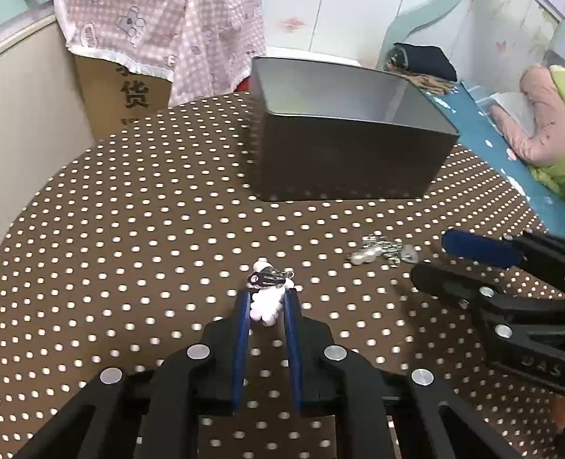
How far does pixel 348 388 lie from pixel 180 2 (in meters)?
0.796

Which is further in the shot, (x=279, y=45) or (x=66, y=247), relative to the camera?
(x=279, y=45)

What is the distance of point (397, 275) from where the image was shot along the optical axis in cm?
17.5

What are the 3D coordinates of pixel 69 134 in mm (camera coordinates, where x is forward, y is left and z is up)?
(728, 715, 321)

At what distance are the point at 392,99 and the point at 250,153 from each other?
0.480 feet

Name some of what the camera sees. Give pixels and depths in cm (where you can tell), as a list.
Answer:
- cloth-covered cardboard box [157,33]: 55.1 cm
- bed [545,125]
- brown white-dotted cloth [129,250]: 15.7 cm

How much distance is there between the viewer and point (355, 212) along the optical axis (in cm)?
20.2

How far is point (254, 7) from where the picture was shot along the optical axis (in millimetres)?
951

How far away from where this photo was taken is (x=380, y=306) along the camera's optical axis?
0.524 ft

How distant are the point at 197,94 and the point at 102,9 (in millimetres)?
408

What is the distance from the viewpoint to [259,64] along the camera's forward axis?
0.196 metres

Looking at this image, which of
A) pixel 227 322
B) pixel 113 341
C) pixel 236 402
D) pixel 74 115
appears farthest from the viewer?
pixel 74 115

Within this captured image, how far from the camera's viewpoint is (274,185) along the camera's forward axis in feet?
0.605

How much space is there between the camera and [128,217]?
17.1cm

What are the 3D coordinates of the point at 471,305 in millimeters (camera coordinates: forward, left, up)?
(112, -91, -36)

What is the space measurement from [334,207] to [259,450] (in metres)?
0.161

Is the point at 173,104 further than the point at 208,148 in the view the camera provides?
Yes

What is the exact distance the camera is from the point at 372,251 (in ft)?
0.596
